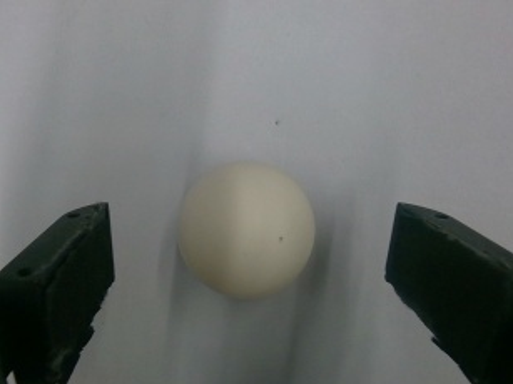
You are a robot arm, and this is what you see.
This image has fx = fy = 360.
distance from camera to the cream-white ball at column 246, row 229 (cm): 9.3
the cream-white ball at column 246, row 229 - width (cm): 3.8
